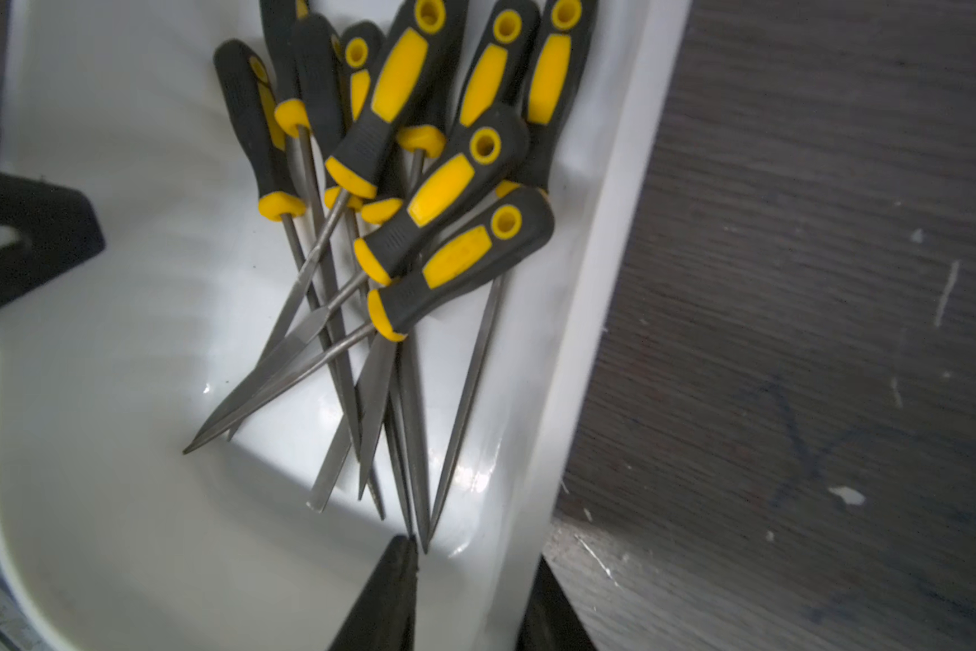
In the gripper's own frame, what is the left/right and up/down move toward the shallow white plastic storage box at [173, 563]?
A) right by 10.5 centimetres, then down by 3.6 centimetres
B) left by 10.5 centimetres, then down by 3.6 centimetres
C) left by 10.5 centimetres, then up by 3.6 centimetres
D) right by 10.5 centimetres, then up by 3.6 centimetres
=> B)
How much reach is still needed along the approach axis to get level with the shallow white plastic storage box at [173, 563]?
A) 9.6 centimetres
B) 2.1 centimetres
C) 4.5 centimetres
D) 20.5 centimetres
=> B)
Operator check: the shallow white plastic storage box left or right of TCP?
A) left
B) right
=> A)
